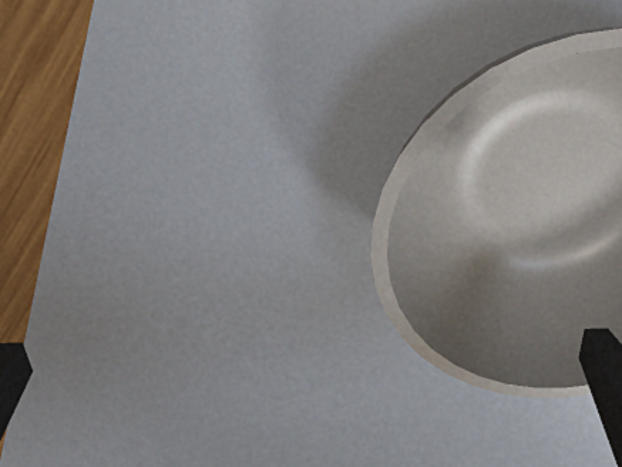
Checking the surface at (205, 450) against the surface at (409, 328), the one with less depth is the surface at (409, 328).
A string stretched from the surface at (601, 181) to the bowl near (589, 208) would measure 7 mm.
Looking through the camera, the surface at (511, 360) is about 153 mm away.
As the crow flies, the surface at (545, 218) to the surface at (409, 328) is 42 mm.
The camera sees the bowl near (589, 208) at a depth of 153 mm.
